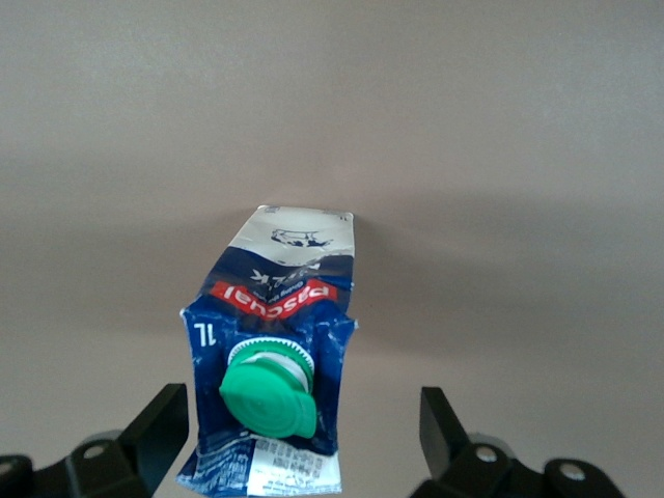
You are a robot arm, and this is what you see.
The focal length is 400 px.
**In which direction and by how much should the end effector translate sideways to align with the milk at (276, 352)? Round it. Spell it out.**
Left: one centimetre

